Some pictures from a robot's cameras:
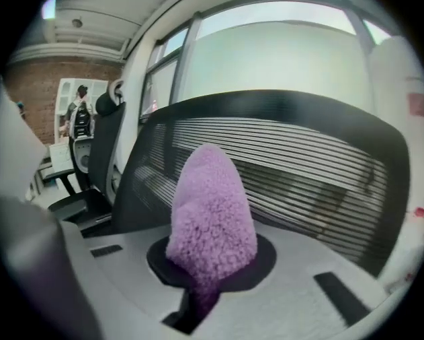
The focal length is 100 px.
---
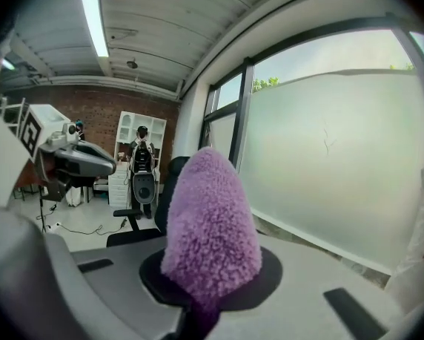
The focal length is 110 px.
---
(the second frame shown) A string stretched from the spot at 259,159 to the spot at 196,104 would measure 1574 mm.
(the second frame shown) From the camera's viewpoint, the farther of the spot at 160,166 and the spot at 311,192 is the spot at 160,166.
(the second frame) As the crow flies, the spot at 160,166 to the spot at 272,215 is 2721 mm.
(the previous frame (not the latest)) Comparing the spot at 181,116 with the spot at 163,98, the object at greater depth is the spot at 163,98.
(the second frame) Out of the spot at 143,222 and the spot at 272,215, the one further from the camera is the spot at 143,222.
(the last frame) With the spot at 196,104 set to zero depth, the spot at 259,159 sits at -818 mm.
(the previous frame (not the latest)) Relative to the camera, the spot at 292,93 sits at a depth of 76 mm.
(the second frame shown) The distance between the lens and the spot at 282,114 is 840 mm.
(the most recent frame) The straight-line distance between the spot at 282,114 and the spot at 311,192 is 696 mm.
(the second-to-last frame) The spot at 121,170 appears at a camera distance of 1400 mm.
